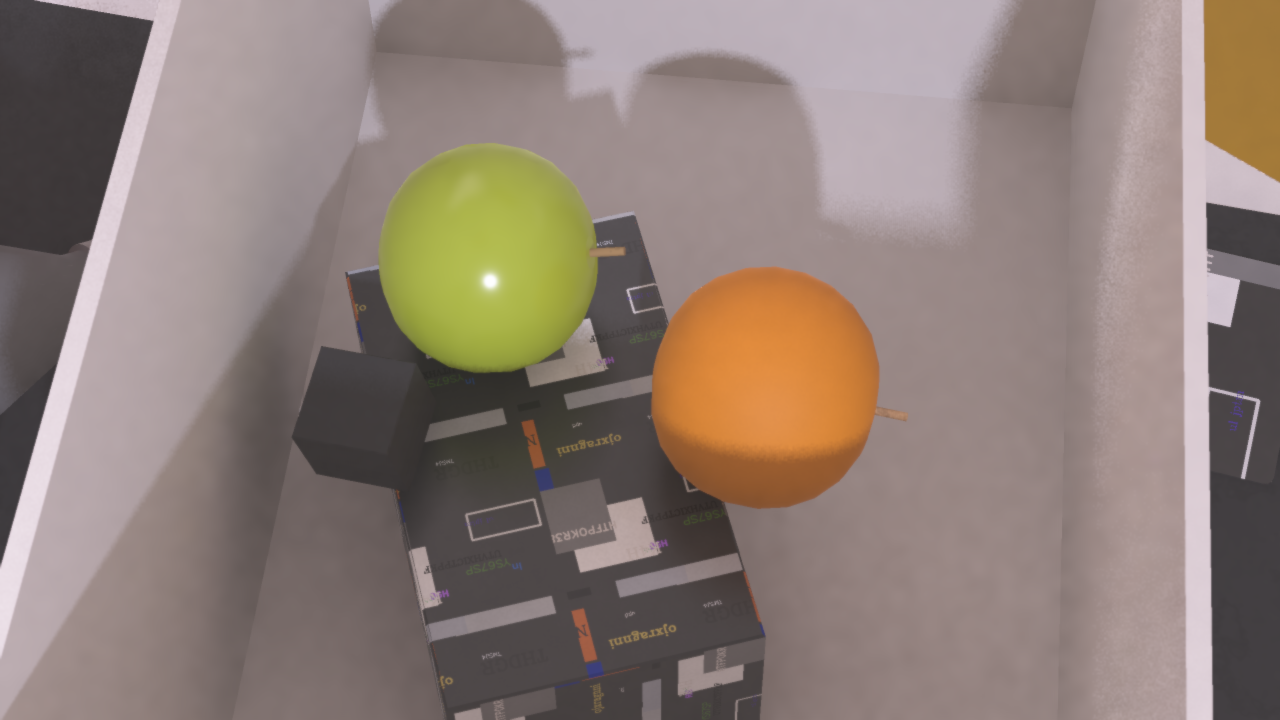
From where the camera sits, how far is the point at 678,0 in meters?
0.844

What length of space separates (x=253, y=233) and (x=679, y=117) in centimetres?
20.3

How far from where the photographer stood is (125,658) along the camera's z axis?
620mm

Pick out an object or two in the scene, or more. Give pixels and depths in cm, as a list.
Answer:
- cube [364, 418]: 69.3 cm

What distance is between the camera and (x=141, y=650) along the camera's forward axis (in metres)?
0.635

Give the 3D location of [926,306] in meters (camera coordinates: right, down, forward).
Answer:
(0.096, -0.018, 0.826)

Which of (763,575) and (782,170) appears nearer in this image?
(763,575)

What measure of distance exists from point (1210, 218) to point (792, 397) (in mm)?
248

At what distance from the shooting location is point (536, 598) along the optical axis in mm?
695

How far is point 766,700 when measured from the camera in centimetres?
75.0

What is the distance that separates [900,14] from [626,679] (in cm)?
27.1

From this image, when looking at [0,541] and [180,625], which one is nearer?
[180,625]

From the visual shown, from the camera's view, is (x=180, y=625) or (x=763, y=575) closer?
(x=180, y=625)

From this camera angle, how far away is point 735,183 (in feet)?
2.800

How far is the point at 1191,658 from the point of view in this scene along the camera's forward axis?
0.518 m

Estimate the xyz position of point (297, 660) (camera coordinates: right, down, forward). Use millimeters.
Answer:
(-106, 93, 758)

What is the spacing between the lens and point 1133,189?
676mm

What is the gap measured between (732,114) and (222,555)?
261 mm
